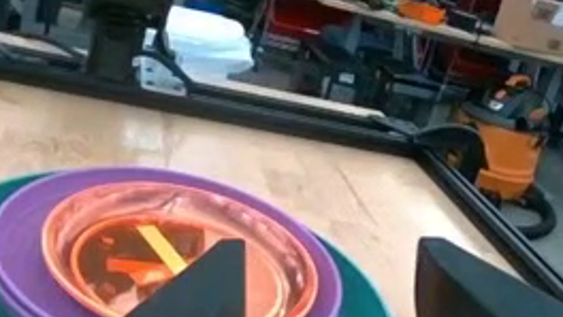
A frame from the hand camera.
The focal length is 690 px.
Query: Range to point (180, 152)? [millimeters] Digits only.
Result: 650
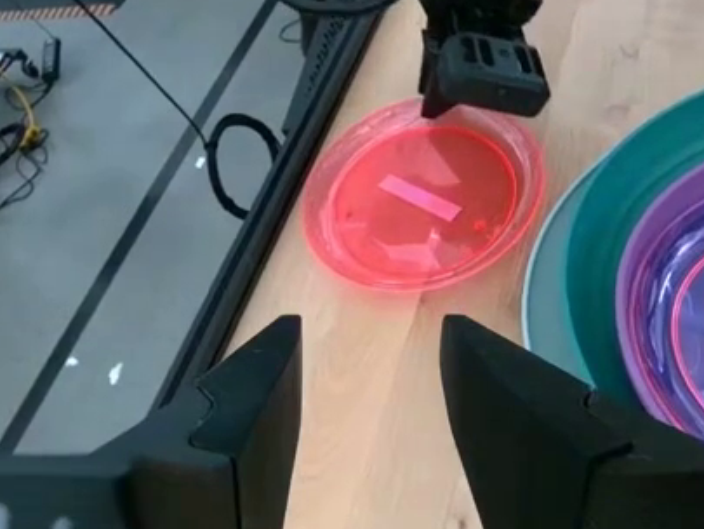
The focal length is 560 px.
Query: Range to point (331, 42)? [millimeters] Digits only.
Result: 478
